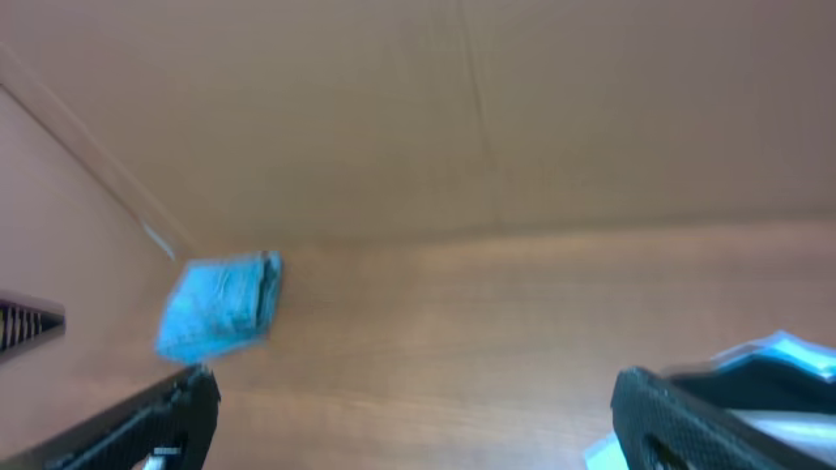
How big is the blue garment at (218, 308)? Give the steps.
Physical size ≈ 24.1 cm
Edges: (165, 315), (276, 301)
Apparent size = sqrt((276 - 165)^2 + (315 - 301)^2) = 112 px
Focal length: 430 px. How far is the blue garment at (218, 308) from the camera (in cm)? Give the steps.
Depth = focal length * physical size / apparent size = 430 * 24.1 / 112 = 92.5 cm
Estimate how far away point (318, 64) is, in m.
0.706
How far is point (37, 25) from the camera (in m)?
0.746
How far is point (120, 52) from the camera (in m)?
0.754
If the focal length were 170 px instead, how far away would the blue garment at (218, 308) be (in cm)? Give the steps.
Depth = focal length * physical size / apparent size = 170 * 24.1 / 112 = 36.6 cm
